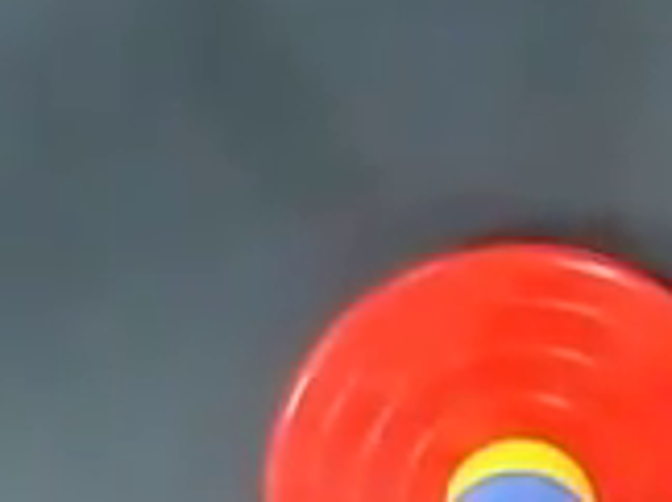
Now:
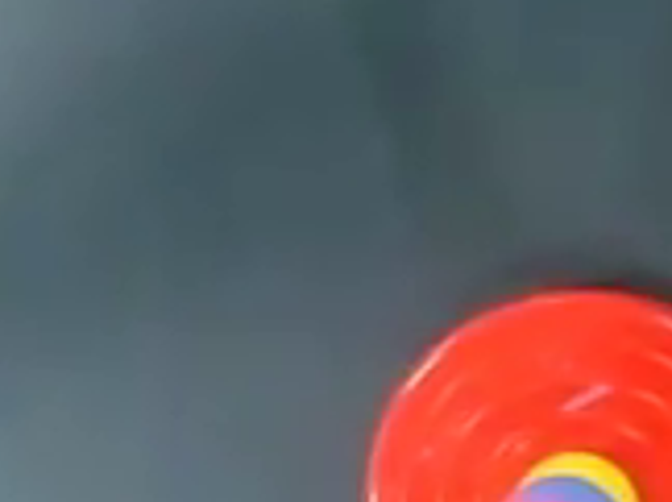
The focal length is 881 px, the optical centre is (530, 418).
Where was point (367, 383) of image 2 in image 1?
[244, 413]
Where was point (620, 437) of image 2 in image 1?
[549, 411]
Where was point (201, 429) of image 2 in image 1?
out of view
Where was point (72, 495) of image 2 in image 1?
out of view
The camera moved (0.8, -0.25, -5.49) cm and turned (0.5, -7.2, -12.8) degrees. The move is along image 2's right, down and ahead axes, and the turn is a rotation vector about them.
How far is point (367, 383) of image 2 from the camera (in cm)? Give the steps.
Same point in image 1: (244, 413)
Lens distortion: too large to triangulate
Depth by eye: about 36.3 cm
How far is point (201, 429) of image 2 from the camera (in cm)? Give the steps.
Same point in image 1: out of view, so can't triangulate
Depth by eye: about 37.8 cm
